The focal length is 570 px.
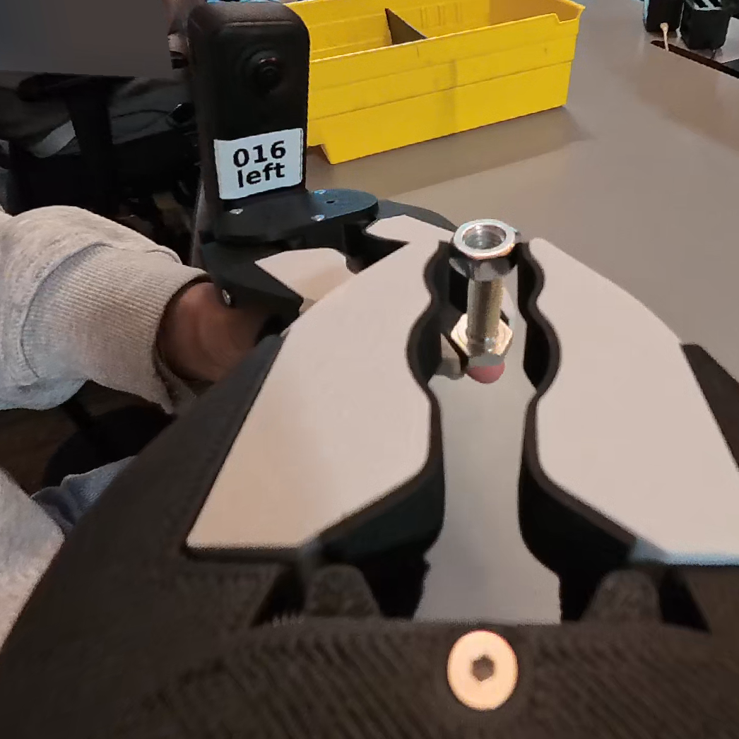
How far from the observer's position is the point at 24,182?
1.150m

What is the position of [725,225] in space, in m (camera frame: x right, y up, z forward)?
(0.276, 0.111, 0.380)

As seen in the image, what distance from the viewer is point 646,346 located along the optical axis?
0.290ft

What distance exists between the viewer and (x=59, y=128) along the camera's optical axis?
106.3cm

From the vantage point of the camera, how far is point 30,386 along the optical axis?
0.375 metres

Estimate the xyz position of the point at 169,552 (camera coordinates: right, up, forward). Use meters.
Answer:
(-0.020, -0.019, 0.074)

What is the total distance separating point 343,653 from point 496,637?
14 mm

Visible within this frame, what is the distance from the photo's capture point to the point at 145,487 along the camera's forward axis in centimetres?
8.1

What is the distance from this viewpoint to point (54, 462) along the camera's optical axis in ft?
4.360

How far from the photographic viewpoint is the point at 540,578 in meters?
0.252

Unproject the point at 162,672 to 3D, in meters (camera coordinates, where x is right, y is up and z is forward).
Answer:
(-0.017, -0.027, 0.064)

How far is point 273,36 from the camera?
21.8cm

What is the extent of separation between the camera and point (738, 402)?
0.077 meters
